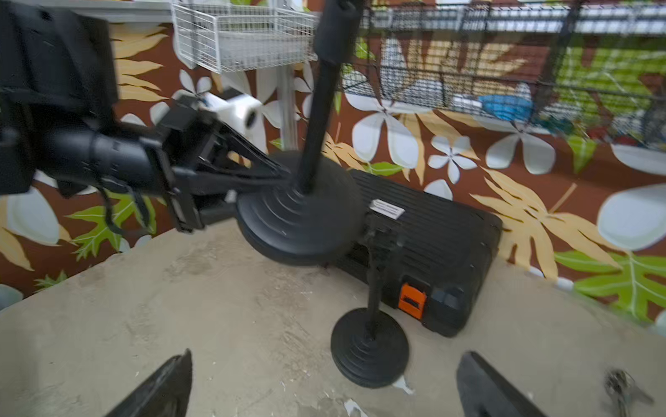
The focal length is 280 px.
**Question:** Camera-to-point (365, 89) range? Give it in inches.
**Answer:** 26.1 inches.

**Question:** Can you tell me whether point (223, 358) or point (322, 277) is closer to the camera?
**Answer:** Point (223, 358).

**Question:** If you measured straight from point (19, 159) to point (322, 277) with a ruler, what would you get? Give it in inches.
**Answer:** 16.7 inches.

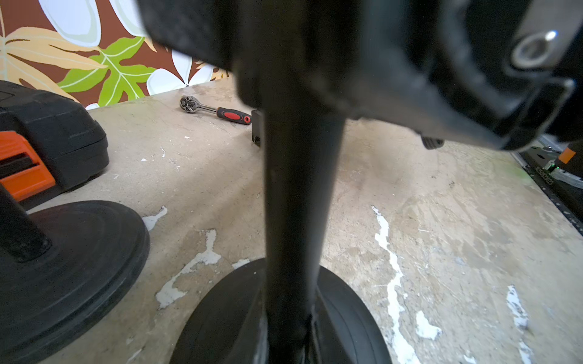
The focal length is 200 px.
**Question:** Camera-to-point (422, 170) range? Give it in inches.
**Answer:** 11.2 inches.

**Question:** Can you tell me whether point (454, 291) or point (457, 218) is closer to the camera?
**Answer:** Point (454, 291).

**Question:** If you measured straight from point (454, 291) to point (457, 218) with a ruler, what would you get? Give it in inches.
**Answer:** 3.5 inches.

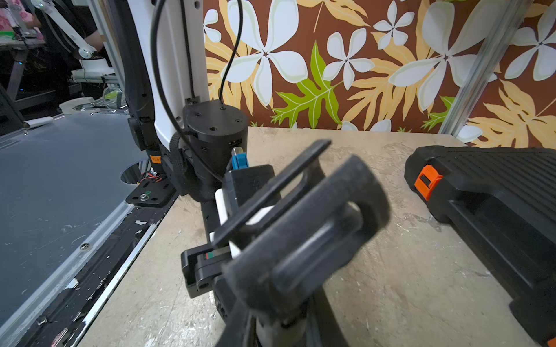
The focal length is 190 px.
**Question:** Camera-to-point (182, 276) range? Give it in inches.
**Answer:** 10.0 inches.

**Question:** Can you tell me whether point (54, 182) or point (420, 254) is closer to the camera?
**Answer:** Point (420, 254).

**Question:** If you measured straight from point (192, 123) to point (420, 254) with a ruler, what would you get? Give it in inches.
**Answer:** 13.3 inches.

